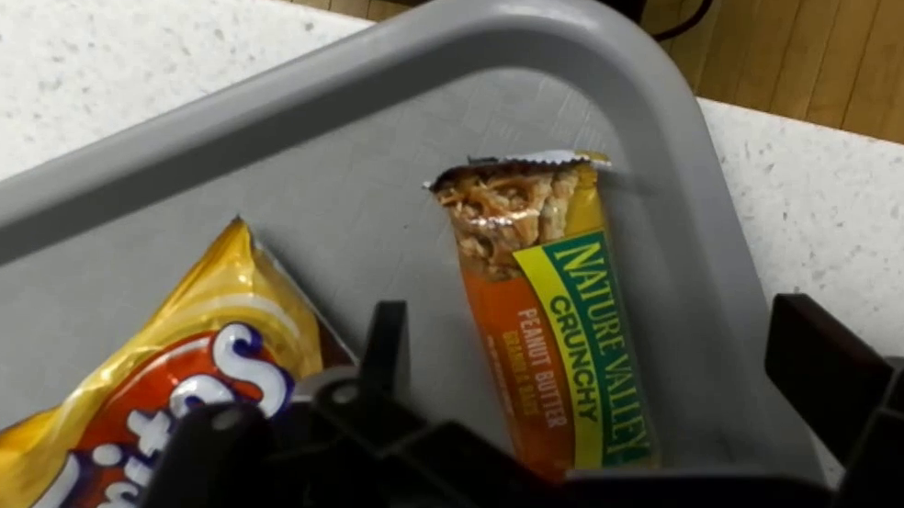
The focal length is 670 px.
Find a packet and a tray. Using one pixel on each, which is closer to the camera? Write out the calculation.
Packet: pixel (524, 207), depth: about 18.0 cm
Tray: pixel (26, 276), depth: about 20.6 cm
Depths: 18.0 < 20.6
Closer to the camera: packet
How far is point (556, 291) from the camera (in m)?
0.181
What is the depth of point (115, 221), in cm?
20.3
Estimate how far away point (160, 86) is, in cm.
20.0
